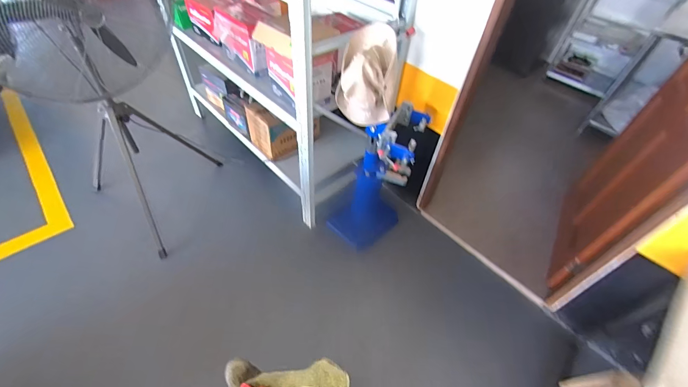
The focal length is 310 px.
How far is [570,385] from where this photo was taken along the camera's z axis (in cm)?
138.8

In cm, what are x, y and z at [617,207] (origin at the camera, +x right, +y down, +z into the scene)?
(130.4, 6.8, 149.1)

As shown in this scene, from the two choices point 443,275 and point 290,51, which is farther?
point 443,275

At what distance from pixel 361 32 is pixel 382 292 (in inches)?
52.15

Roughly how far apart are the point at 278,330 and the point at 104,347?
2.907ft

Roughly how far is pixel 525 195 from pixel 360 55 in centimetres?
150.3

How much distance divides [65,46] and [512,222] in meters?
2.475

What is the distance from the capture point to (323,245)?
74.44 inches

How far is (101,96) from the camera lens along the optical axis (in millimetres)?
1444

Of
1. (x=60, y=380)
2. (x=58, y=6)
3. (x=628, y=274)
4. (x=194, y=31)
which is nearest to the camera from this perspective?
(x=58, y=6)

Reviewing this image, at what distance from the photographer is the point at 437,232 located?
1865 millimetres

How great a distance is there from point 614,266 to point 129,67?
231.1cm

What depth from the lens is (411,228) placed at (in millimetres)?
1868

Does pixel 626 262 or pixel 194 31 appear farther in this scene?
pixel 194 31

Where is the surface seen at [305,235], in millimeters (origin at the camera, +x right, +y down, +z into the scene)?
(-236, 256, 1903)

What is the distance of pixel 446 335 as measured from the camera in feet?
5.458

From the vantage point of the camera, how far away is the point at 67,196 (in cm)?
196.1

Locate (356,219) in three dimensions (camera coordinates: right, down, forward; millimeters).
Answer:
(72, 144, 1735)

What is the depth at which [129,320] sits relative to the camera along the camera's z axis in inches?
69.34

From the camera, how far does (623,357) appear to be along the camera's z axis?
142.3 centimetres

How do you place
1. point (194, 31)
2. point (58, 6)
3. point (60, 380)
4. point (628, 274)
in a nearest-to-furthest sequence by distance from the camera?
point (58, 6) → point (628, 274) → point (60, 380) → point (194, 31)

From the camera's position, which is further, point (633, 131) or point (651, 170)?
point (633, 131)

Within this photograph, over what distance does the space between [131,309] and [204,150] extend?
3.483 feet
